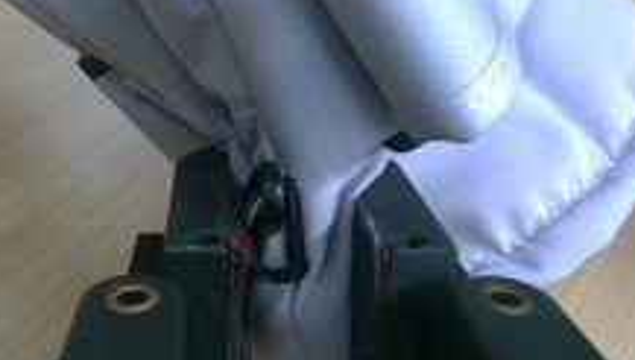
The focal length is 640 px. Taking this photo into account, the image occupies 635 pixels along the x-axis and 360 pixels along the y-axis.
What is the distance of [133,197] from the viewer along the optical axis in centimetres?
22.0

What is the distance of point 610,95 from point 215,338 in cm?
9.3

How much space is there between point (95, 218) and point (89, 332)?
6.20 inches

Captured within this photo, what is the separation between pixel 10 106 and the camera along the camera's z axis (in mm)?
215

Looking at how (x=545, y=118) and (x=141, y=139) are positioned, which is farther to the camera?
(x=141, y=139)

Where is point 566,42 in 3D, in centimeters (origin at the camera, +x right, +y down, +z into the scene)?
(4.9, -2.8, 13.6)

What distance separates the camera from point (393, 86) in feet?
0.259

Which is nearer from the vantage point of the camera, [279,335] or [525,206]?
[279,335]

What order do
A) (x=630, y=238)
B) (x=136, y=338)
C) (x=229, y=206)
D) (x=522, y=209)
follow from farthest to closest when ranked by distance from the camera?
(x=630, y=238)
(x=522, y=209)
(x=229, y=206)
(x=136, y=338)

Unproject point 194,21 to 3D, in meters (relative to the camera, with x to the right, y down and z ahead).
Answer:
(-0.016, -0.021, 0.081)

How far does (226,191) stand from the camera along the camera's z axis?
8.9cm

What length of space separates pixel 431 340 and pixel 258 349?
2.5 centimetres

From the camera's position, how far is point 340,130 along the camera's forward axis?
8.5 cm

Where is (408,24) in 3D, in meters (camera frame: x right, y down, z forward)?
(0.010, -0.018, 0.075)

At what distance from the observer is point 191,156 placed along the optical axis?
0.321 ft

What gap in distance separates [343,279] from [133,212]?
145 mm

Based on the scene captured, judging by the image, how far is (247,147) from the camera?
92 mm

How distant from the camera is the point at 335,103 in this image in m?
0.083

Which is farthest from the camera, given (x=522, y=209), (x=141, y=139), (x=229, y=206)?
(x=141, y=139)

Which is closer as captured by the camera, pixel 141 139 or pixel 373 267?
pixel 373 267

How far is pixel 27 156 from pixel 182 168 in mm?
142

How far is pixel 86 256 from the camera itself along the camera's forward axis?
0.670ft

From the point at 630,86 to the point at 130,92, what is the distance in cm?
9.8
